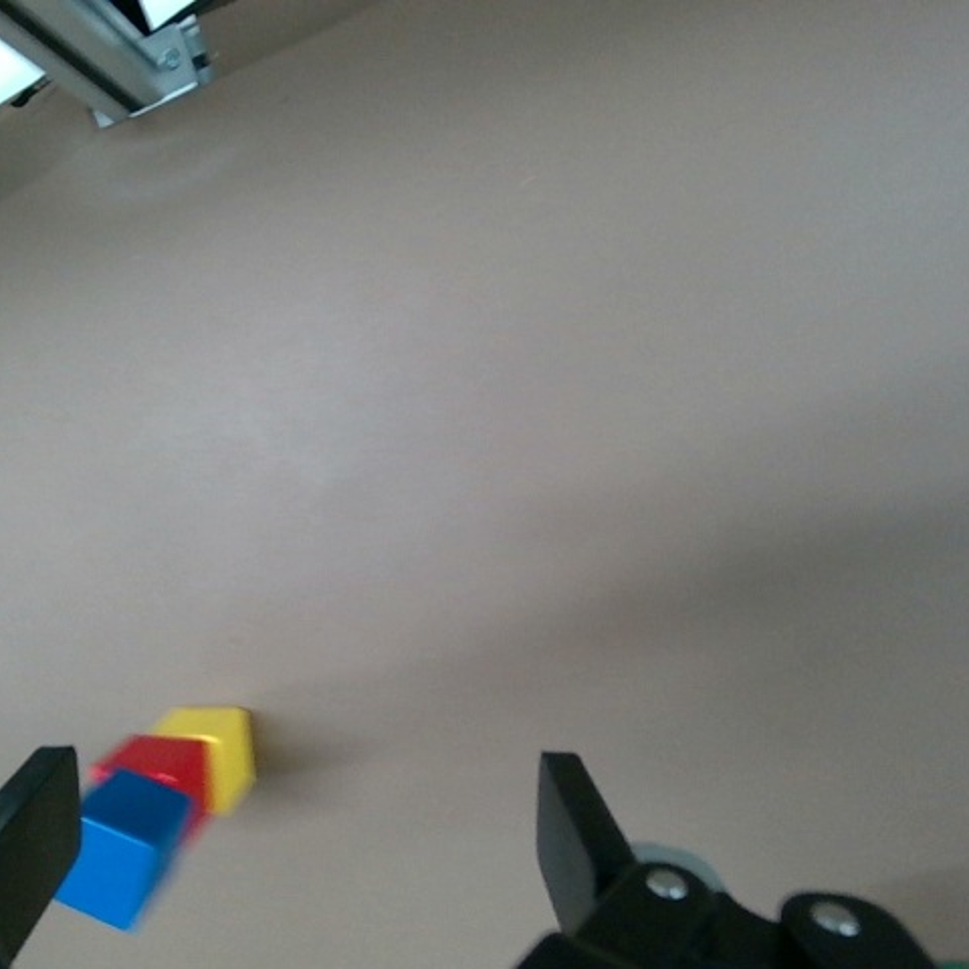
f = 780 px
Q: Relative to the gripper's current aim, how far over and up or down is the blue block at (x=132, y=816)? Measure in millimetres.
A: Left: 101 mm, then down: 123 mm.
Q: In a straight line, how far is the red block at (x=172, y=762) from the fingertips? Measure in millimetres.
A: 291 mm.
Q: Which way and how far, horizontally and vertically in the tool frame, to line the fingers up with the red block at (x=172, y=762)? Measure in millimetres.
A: Left: 93 mm, then down: 119 mm.
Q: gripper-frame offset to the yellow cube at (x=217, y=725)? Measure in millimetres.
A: Left: 80 mm, then down: 124 mm, then forward: 308 mm.
